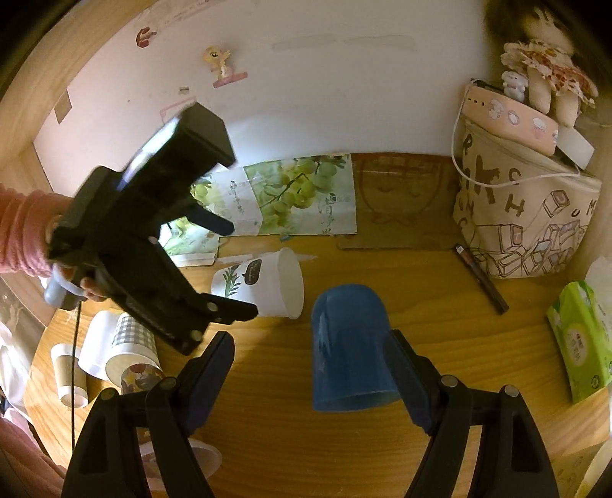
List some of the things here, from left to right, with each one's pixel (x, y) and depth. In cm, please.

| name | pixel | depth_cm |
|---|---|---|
| checkered paper cup | [132, 344] | 18.5 |
| white paper cup | [273, 282] | 20.8 |
| blue plastic cup | [350, 324] | 17.5 |

